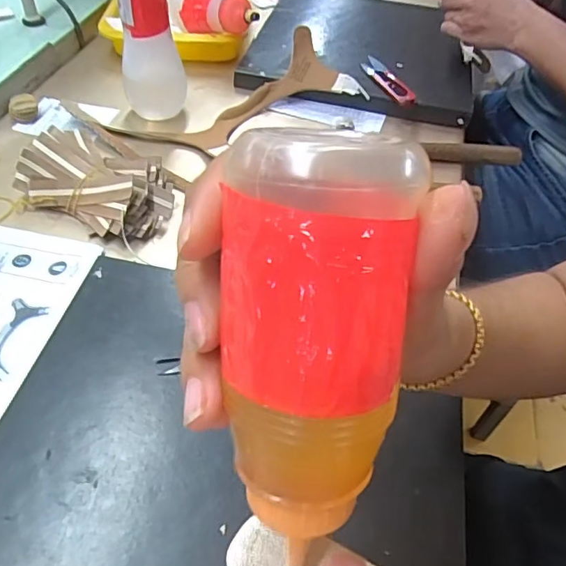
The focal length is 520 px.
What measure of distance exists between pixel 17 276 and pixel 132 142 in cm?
20.7

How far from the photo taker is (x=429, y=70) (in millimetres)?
678

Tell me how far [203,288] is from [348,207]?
0.171ft

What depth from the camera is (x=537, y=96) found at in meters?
0.681

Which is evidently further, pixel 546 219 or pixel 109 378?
pixel 546 219

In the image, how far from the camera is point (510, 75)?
105.4 cm

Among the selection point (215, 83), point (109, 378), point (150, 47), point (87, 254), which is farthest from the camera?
point (215, 83)

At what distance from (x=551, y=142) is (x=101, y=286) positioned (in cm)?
58.4

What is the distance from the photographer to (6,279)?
1.446 feet

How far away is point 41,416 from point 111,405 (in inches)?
1.75

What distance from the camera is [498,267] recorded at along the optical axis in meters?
0.706

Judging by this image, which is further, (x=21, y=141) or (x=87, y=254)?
(x=21, y=141)

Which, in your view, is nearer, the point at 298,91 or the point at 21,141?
the point at 21,141

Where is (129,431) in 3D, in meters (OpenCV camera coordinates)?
(-0.101, 0.098, 0.342)

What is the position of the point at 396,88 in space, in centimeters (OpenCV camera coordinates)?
(14.0, -23.9, 63.1)

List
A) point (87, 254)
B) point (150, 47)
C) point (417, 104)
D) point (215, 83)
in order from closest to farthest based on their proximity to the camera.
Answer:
point (87, 254) < point (150, 47) < point (417, 104) < point (215, 83)

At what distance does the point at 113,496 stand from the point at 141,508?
19 millimetres

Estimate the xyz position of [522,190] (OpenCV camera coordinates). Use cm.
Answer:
(31.7, -12.2, 68.2)

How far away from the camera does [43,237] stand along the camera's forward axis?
1.559 feet

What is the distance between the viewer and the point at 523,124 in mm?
692

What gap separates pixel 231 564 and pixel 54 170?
418 mm

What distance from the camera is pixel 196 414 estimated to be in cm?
13.9

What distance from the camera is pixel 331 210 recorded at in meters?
0.108
